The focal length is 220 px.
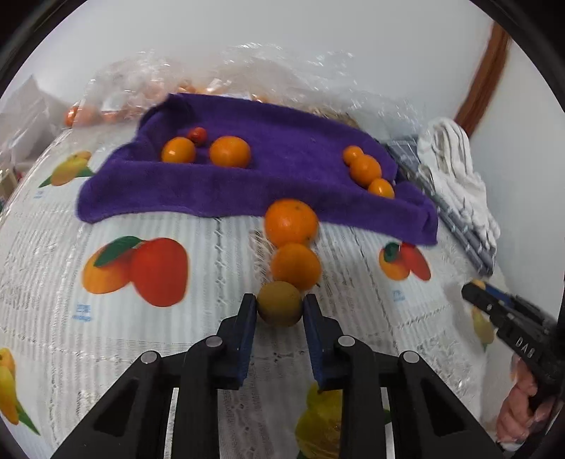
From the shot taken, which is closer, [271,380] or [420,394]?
[420,394]

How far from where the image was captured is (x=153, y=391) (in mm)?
50

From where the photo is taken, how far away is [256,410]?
0.093 metres

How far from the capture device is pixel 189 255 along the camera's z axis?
141 millimetres

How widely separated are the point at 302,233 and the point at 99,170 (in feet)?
0.560

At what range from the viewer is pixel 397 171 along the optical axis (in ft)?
0.896

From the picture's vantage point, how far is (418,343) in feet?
0.471

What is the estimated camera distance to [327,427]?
92 mm

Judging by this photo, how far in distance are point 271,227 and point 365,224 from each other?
0.351 feet

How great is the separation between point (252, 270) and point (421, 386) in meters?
0.123

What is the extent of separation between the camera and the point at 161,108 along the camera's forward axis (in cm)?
18.9

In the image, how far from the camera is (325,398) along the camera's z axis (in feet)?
0.343

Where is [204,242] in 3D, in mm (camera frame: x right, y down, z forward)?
(-54, -2, 151)

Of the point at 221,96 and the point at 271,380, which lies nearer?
the point at 271,380

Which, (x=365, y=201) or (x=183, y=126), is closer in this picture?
(x=365, y=201)

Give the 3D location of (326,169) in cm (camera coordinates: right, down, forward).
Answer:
(5.9, -9.4, 25.6)

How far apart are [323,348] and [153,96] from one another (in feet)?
1.169
